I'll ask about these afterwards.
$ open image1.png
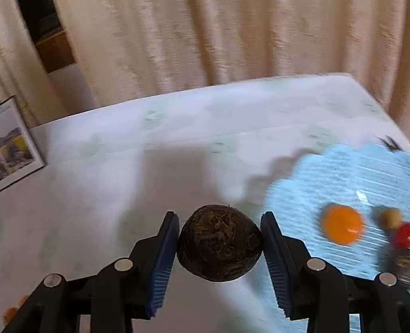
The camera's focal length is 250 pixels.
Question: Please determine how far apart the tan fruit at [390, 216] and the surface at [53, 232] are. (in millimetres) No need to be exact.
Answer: Best guess: 396 mm.

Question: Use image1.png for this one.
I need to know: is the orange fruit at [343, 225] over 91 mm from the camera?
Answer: Yes

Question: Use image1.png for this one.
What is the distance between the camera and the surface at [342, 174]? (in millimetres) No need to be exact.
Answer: Depth: 220 mm.

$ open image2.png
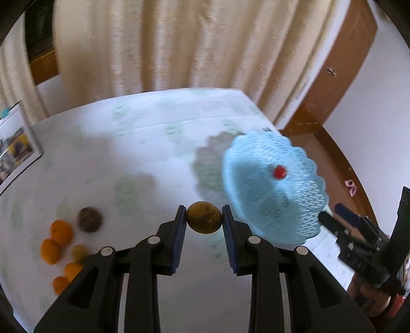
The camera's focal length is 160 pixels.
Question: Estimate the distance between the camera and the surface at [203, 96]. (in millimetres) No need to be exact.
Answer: I'd say 414 mm.

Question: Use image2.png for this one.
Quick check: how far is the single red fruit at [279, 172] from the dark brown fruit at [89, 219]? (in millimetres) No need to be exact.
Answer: About 333 mm, straight-line.

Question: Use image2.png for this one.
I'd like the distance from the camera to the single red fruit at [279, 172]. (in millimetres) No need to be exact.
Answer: Roughly 285 mm.

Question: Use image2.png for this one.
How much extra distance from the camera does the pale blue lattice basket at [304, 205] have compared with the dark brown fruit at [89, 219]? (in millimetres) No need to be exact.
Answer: 85 mm.

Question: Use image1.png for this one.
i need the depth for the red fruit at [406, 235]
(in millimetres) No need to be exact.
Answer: The depth is 164 mm.

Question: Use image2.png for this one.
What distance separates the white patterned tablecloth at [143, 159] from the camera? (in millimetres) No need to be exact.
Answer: Roughly 268 mm.

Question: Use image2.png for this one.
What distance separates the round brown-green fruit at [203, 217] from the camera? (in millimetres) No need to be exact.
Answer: I'd estimate 109 mm.

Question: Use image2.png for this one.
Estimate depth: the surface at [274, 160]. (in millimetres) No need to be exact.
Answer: I'd say 310 mm.

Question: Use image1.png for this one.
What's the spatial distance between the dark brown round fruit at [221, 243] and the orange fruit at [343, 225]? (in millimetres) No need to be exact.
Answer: Roughly 142 mm in a straight line.

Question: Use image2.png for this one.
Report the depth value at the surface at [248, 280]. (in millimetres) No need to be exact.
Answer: 186 mm.

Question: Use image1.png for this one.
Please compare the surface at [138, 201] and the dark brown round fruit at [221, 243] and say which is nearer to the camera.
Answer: It's the dark brown round fruit at [221, 243].

